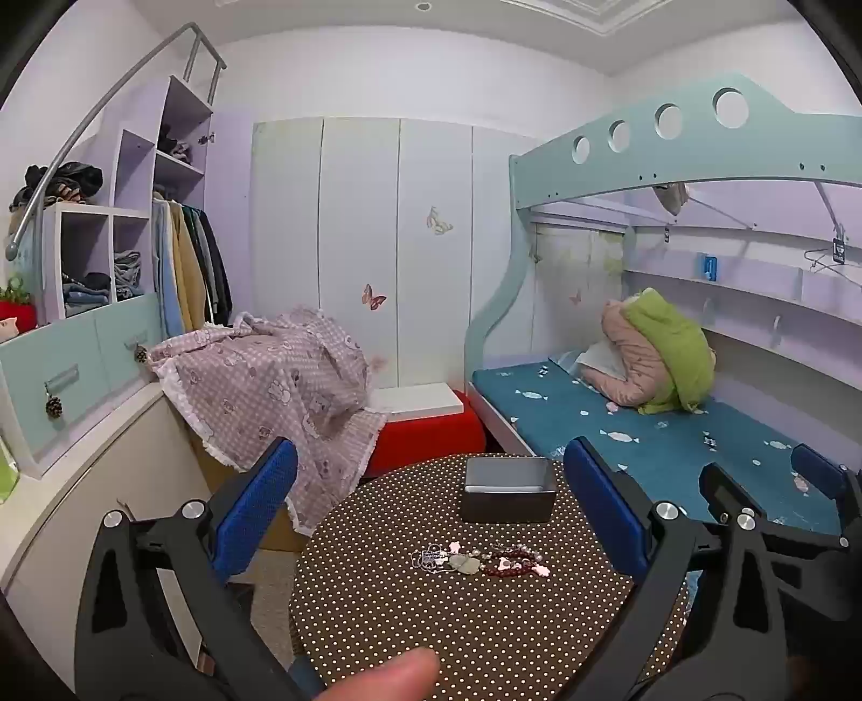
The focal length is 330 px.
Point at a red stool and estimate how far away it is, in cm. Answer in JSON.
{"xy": [414, 441], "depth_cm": 151.2}
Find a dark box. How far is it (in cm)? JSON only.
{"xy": [504, 490], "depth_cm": 44.7}
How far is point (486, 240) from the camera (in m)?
1.707
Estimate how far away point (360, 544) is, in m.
0.421
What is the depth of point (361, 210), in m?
1.521
